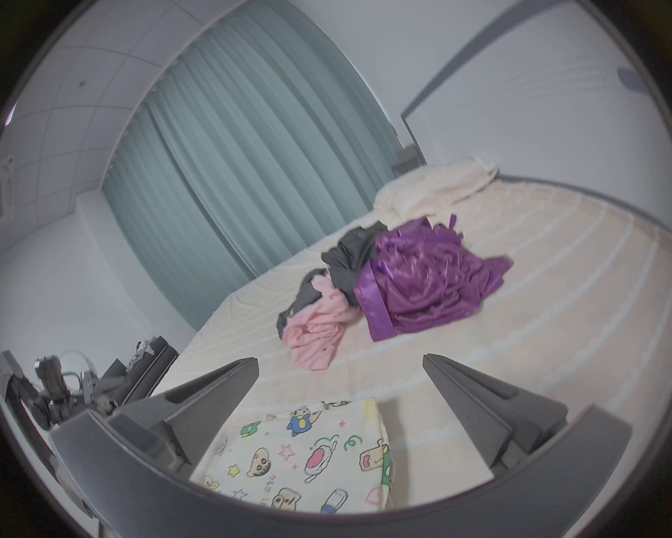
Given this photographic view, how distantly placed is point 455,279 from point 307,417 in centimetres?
30.5

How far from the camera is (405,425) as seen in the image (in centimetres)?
16.7

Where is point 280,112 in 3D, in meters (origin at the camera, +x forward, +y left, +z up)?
(1.102, 0.429, 1.224)

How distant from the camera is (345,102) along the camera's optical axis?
110.1 centimetres

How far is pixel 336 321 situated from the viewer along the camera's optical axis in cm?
35.3

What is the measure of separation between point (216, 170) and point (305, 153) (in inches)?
32.12

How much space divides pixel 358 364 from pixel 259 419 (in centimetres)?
22.7

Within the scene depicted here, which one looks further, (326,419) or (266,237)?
(266,237)

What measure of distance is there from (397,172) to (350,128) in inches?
20.28

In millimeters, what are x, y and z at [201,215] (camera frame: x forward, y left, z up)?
(1470, 1301, 525)

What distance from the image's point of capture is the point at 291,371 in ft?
1.160

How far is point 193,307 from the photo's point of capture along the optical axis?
77.93 inches

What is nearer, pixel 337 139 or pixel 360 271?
pixel 360 271

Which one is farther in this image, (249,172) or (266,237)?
(266,237)

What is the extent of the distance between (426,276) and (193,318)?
286.5 centimetres

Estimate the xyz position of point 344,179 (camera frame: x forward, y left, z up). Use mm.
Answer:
(1330, -73, 705)

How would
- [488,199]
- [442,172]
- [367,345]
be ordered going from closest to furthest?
[367,345] < [488,199] < [442,172]

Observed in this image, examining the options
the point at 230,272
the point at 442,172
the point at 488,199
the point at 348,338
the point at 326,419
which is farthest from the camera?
the point at 230,272

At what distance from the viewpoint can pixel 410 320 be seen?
0.289 meters

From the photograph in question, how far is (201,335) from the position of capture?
100.2 centimetres

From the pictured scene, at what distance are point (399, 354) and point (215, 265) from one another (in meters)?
1.981

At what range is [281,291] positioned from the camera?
815mm

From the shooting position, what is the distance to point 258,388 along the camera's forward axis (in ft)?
1.146
